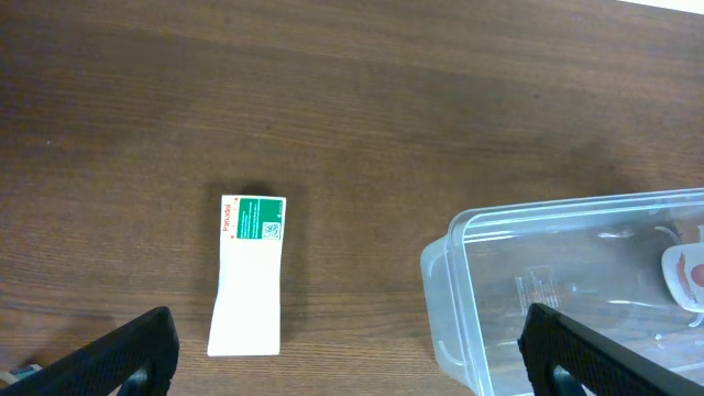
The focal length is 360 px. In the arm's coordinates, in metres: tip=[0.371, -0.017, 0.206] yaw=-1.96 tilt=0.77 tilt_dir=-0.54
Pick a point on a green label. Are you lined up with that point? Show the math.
Green label: pixel (260, 219)
Spot straight below the gripper: (313, 316)
Gap right in the image ~ -0.046 m
Gap up in the image ~ 0.073 m
Image right, in the arm's axes = (cos(yaw), sin(yaw)) = (cos(-1.96), sin(-1.96)) = (-0.379, -0.925)
Image up, in the arm's axes = (-sin(yaw), cos(yaw)) = (0.925, -0.379)
Move = gap right * image right + gap up * image up = -0.046 * (-0.379, -0.925) + 0.073 * (0.925, -0.379) = (0.085, 0.015) m
Target = tip + move = (0.371, -0.017) + (0.085, 0.015) = (0.456, -0.002) m
Distance to move = sqrt(0.085**2 + 0.015**2) = 0.086 m
Lined up (within 0.02 m)? 0.086 >= 0.02, so no
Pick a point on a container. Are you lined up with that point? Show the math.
Container: pixel (583, 254)
Spot straight below the gripper: (313, 316)
Gap right in the image ~ 0.266 m
Gap up in the image ~ 0.058 m
Image right, in the arm's axes = (cos(yaw), sin(yaw)) = (cos(-1.96), sin(-1.96)) = (-0.379, -0.925)
Image up, in the arm's axes = (-sin(yaw), cos(yaw)) = (0.925, -0.379)
Move = gap right * image right + gap up * image up = 0.266 * (-0.379, -0.925) + 0.058 * (0.925, -0.379) = (-0.047, -0.268) m
Target = tip + move = (0.371, -0.017) + (-0.047, -0.268) = (0.324, -0.285) m
Distance to move = sqrt((-0.047)**2 + (-0.268)**2) = 0.272 m
Lined up (within 0.02 m)? 0.272 >= 0.02, so no
